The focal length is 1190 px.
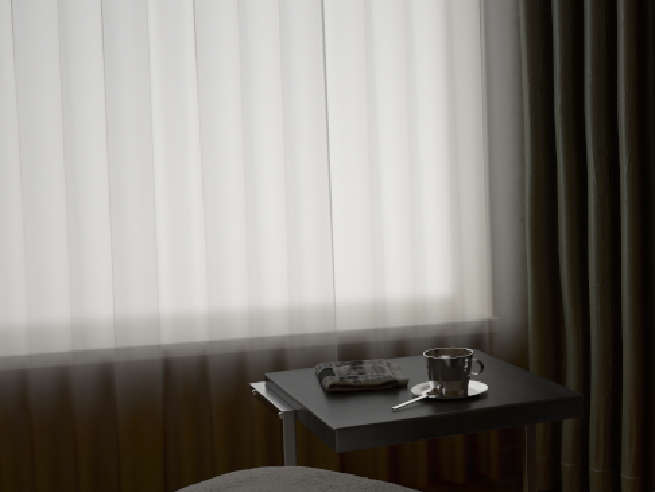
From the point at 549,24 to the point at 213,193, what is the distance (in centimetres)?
99

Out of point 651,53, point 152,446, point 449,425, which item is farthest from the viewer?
point 152,446

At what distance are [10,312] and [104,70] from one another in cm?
65

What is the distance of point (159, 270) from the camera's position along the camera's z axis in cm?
318

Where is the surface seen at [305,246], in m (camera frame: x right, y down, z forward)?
(-0.06, 0.00, 3.19)

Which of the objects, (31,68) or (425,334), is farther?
(425,334)

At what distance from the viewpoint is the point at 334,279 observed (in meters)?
3.23

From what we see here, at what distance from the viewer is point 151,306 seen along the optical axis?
3143 millimetres

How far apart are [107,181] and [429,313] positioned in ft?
3.01

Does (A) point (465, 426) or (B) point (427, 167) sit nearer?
(A) point (465, 426)

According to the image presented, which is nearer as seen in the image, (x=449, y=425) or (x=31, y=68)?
(x=449, y=425)

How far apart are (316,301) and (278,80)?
59cm

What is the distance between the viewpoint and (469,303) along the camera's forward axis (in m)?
3.30

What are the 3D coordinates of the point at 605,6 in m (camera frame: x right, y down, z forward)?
(0.71, -0.61, 2.97)

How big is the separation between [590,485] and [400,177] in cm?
97

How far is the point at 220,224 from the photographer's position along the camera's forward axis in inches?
124

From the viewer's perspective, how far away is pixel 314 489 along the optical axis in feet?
5.97

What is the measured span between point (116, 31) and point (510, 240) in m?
1.18

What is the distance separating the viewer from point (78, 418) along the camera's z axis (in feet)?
10.3

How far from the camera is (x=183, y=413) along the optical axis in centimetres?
320

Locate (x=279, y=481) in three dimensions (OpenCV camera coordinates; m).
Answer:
(-0.07, 0.36, 1.85)

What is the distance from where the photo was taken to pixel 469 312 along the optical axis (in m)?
3.30

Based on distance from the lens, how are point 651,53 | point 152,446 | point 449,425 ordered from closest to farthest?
point 449,425, point 651,53, point 152,446
